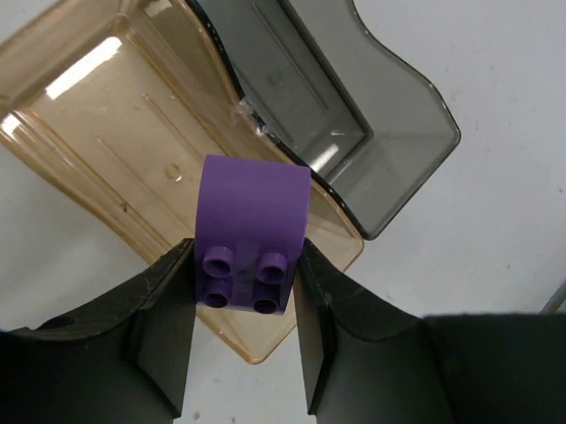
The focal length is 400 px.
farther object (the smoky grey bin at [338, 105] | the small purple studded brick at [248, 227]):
smoky grey bin
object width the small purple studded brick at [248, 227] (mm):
31
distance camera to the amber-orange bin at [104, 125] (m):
0.20
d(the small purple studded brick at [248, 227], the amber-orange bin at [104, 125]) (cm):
12
